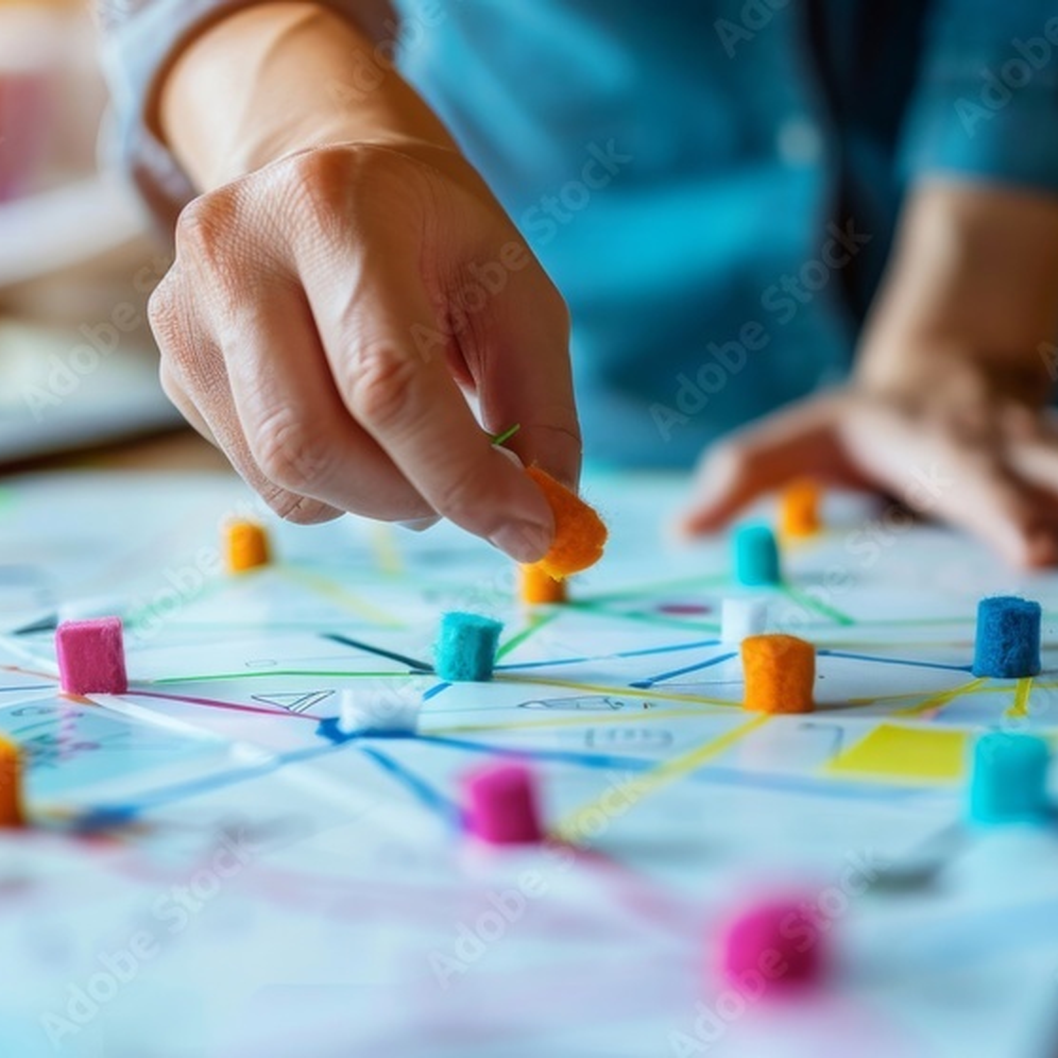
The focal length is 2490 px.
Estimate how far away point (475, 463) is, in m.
0.834
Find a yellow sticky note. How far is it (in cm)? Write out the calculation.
Pixel: (905, 756)
Edges: (826, 766), (962, 752)
Apparent size = sqrt((962 - 826)**2 + (766 - 752)**2) = 137 px
Actual size ~ 4.5 cm
Distance = focal length * actual size / apparent size = 2490 * 4.5 / 137 = 81.8 cm
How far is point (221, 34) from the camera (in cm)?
106.4
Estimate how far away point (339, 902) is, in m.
0.716
